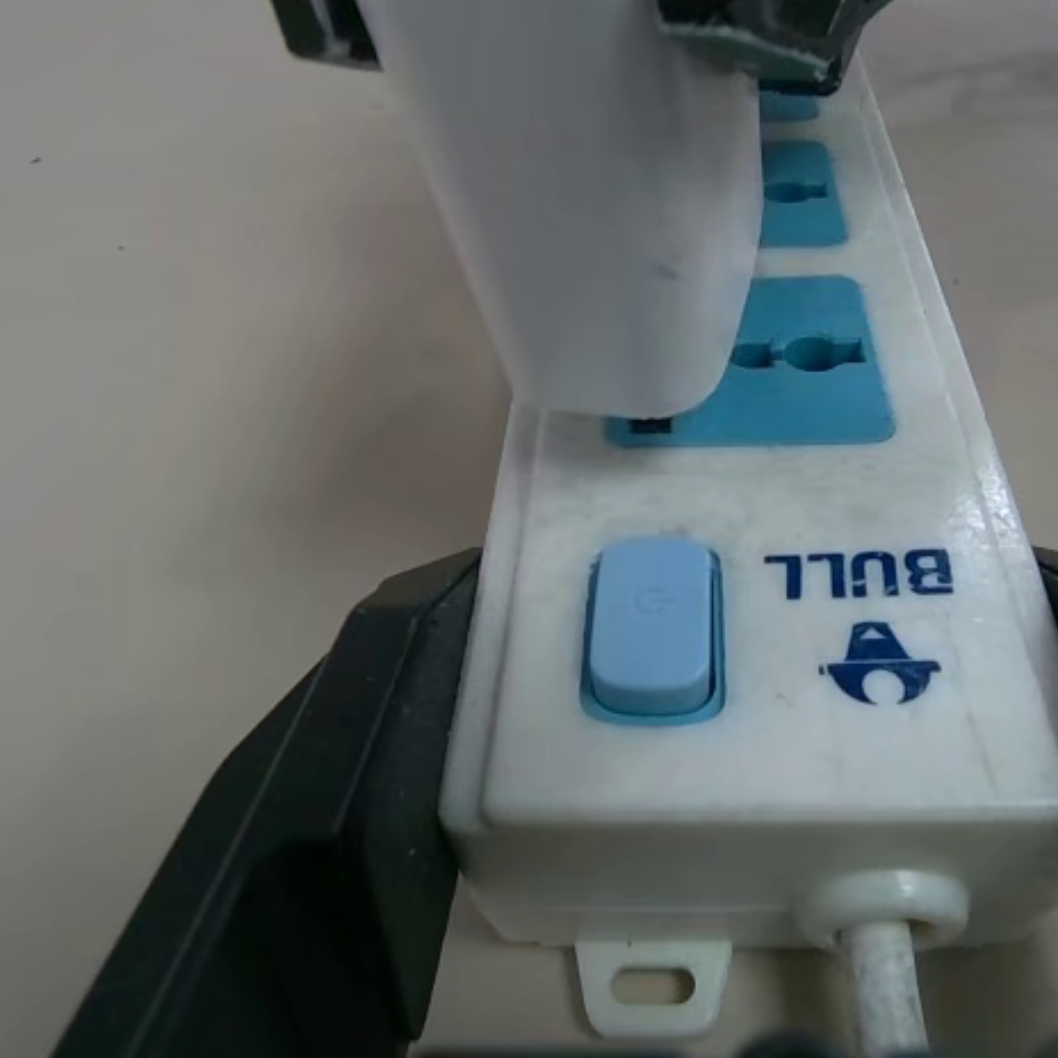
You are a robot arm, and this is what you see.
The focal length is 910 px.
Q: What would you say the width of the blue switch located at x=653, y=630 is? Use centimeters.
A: I'd put it at 1.3 centimeters.
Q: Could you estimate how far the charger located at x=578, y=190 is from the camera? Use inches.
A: 2.7 inches, roughly.
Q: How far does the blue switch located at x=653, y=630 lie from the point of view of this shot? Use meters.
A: I'd say 0.082 meters.
